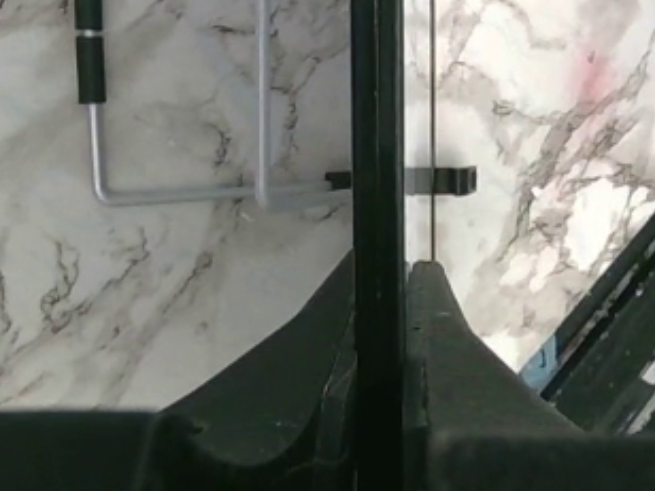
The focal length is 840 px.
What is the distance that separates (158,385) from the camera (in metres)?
0.37

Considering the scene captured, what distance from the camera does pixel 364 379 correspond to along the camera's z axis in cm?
9.3

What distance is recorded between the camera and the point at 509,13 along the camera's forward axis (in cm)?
41.9

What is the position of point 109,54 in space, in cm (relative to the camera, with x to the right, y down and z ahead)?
(-8.5, -7.6, 33.5)

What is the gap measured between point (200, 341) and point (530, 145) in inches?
7.85

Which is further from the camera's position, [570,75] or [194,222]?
[570,75]

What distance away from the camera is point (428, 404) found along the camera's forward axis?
83mm

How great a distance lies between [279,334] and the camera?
0.10 metres

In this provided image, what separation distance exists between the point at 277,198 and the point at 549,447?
1.127 ft

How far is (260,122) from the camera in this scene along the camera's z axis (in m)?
0.36

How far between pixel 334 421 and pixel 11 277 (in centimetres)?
28.0

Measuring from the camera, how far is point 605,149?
1.519 feet

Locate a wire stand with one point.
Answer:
(164, 18)

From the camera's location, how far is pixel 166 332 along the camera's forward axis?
0.36m

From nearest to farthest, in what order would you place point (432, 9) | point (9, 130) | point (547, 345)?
1. point (9, 130)
2. point (432, 9)
3. point (547, 345)

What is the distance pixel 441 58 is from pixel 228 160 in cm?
12.0

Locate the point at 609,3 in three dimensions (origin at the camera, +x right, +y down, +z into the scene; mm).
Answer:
(159, -137, 448)
